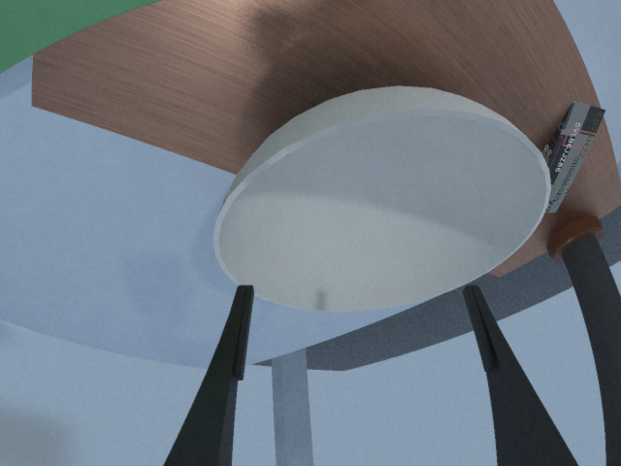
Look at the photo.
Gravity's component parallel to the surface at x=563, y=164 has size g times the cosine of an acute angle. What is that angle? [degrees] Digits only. 79
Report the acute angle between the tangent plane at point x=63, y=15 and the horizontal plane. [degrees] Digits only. 0
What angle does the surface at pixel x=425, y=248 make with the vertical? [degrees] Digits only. 33
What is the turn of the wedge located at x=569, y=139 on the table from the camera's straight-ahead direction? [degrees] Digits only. 4
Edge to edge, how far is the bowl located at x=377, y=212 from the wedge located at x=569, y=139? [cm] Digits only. 6.4
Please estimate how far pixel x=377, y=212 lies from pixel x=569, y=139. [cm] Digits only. 17.4
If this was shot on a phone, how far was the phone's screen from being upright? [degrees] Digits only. 33
